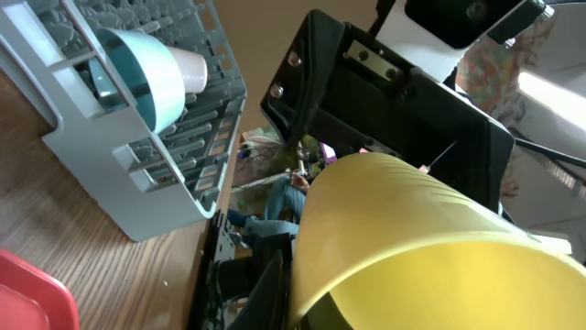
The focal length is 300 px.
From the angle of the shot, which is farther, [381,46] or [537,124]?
[537,124]

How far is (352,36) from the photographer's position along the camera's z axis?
0.565 feet

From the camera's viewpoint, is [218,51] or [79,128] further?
[218,51]

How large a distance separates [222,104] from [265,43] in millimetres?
228

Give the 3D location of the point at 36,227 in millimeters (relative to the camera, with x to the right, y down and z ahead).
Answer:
(-230, 55, 262)

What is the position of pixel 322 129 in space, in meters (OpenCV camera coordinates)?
(0.019, -0.024, 0.195)

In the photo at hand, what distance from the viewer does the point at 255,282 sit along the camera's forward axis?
477mm

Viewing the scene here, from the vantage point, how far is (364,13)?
72.2 centimetres

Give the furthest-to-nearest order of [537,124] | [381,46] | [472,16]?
[537,124] > [381,46] > [472,16]

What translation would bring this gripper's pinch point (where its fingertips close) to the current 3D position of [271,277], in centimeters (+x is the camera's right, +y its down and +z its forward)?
(-0.5, -0.5, -1.9)

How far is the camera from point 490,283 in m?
0.094

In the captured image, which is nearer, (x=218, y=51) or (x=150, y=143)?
(x=150, y=143)

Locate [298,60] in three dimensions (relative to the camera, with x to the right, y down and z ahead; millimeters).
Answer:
(3, -57, 161)

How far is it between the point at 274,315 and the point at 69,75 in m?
0.305

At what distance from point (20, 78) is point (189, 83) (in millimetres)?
177

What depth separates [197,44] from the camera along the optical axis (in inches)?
25.36

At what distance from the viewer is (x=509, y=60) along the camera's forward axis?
2529 millimetres

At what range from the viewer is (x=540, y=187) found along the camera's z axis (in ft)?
9.084

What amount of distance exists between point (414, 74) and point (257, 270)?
0.400 metres

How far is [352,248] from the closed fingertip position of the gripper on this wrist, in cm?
3.9

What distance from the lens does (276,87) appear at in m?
0.170

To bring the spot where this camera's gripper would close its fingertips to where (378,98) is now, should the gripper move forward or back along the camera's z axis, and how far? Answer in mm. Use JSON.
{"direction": "forward", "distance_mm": 89}

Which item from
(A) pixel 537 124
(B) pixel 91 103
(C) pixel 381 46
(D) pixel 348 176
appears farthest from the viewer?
(A) pixel 537 124

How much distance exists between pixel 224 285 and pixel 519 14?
488 millimetres

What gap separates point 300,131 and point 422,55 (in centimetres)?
10.5

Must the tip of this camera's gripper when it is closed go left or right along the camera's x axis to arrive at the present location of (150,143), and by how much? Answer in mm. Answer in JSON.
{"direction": "left", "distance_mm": 146}

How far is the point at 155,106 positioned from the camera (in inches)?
11.37
